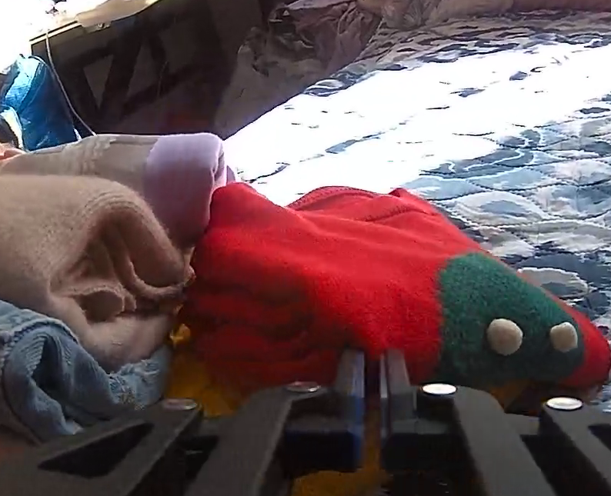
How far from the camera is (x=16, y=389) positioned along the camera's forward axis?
14.6cm

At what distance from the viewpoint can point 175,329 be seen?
25.8 centimetres

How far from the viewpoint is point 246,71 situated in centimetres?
154.1

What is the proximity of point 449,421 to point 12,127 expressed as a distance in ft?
3.13

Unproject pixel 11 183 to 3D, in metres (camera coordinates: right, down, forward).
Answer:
(-0.119, -0.025, 0.209)

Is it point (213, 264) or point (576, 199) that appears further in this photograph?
point (576, 199)

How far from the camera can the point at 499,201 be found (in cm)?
42.6

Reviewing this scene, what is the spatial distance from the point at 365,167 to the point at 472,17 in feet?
1.99

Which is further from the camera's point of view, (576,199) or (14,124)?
(14,124)

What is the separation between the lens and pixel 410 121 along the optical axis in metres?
0.61

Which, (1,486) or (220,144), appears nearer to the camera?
(1,486)

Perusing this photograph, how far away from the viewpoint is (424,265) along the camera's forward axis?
0.781ft

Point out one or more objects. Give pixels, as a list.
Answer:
- red garment (322,271)

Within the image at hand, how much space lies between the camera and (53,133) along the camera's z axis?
1.00 metres

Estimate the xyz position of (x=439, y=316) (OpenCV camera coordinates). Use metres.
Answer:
(0.052, 0.027, 0.217)

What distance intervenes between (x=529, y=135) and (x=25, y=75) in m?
0.85

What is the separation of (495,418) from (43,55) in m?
1.17

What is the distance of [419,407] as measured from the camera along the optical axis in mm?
105
